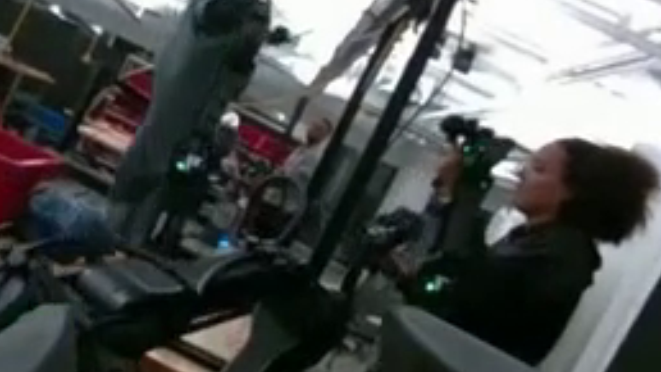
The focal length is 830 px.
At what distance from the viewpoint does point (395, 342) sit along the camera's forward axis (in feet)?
0.33

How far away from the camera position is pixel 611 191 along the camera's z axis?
216.9cm

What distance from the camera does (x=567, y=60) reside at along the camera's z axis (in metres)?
5.26

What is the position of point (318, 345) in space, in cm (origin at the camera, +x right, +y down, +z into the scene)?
(-1.4, 15.0, 79.6)

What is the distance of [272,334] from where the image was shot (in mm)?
792

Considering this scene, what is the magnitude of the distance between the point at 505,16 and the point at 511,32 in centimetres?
9.6

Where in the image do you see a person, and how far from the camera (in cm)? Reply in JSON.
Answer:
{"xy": [503, 286], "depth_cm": 204.3}

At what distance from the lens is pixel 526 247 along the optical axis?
210.6 cm

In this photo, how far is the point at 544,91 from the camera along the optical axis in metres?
5.34

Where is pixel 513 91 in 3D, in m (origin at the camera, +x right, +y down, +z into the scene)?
(1.064, -0.570, 5.345)

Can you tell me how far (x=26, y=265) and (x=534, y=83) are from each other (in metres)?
5.02

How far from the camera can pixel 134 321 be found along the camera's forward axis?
604 mm

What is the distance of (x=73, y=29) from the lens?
5155mm
